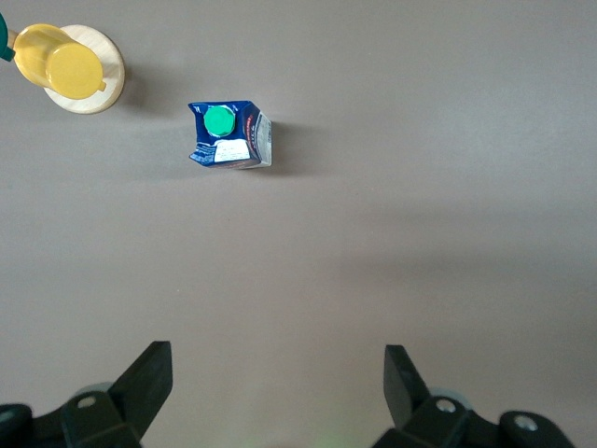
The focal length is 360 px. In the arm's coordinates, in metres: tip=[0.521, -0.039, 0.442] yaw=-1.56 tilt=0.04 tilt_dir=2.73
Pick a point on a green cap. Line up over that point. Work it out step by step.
Green cap: pixel (218, 119)
Spot straight below the gripper: (300, 231)
Gap right in the picture: about -0.080 m
Gap up in the picture: about 0.152 m
Picture right, in the arm's axes = (cos(yaw), sin(yaw)) = (cos(-1.56), sin(-1.56)) = (0.011, -1.000)
Picture up, in the arm's axes = (-sin(yaw), cos(yaw)) = (1.000, 0.011)
Move = gap right * picture right + gap up * picture up = -0.080 * (0.011, -1.000) + 0.152 * (1.000, 0.011) = (0.151, 0.082) m
Goal = tip + move = (0.521, -0.039) + (0.151, 0.082) = (0.672, 0.043) m
Distance to move = sqrt(0.151^2 + 0.082^2) = 0.172 m
Lined up before the move (within 0.02 m)? 0.172 >= 0.02, so no
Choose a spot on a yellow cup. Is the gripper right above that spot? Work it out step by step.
Yellow cup: pixel (57, 63)
Spot straight below the gripper: (300, 231)
Gap right in the picture: about -0.274 m
Gap up in the picture: about 0.225 m
Picture right, in the arm's axes = (cos(yaw), sin(yaw)) = (cos(-1.56), sin(-1.56)) = (0.011, -1.000)
Picture up, in the arm's axes = (-sin(yaw), cos(yaw)) = (1.000, 0.011)
Move = gap right * picture right + gap up * picture up = -0.274 * (0.011, -1.000) + 0.225 * (1.000, 0.011) = (0.222, 0.276) m
Goal = tip + move = (0.521, -0.039) + (0.222, 0.276) = (0.743, 0.237) m
Distance to move = sqrt(0.222^2 + 0.276^2) = 0.354 m
Lined up (within 0.02 m)? 0.354 >= 0.02, so no
